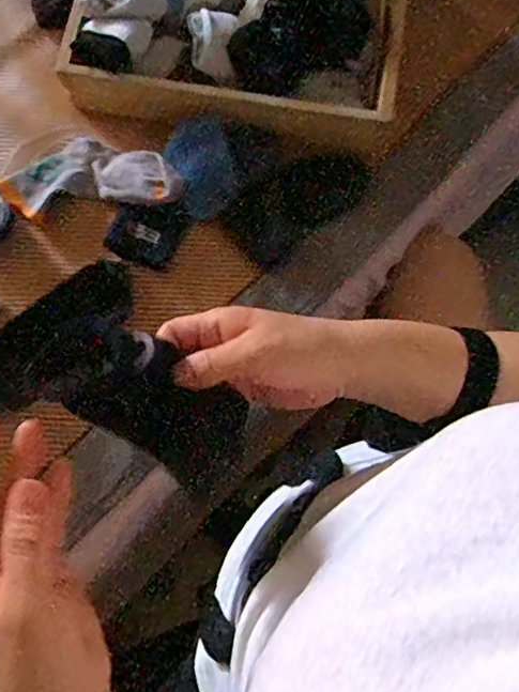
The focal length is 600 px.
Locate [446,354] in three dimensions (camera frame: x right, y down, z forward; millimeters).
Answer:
(121, 4, 398)

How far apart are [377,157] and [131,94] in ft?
0.912

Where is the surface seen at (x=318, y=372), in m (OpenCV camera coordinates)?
(0.037, 0.016, 0.382)

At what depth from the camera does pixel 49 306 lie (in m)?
0.608

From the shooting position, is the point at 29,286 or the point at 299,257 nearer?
the point at 29,286

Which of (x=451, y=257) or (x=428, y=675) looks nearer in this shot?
(x=428, y=675)

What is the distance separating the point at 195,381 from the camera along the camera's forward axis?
0.372 meters

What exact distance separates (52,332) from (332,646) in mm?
443

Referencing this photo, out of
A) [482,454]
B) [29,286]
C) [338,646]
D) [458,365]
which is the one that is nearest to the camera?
[338,646]

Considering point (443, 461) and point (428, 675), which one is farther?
point (443, 461)

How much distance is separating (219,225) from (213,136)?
96mm

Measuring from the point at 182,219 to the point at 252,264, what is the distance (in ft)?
0.302

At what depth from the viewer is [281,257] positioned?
67.3 centimetres

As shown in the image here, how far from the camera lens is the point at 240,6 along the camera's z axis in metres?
0.640

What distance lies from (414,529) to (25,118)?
0.624 metres

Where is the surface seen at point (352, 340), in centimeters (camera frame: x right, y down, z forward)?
(5.8, -0.5, 38.0)

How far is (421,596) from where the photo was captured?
257mm

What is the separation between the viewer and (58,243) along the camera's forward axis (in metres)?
0.615

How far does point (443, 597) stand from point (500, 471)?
6.3 centimetres

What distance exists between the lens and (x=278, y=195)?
659 millimetres

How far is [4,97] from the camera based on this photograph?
26.46 inches

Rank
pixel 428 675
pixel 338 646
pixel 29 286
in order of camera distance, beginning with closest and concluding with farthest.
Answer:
pixel 428 675 → pixel 338 646 → pixel 29 286

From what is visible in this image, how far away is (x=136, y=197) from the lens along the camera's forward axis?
625 millimetres
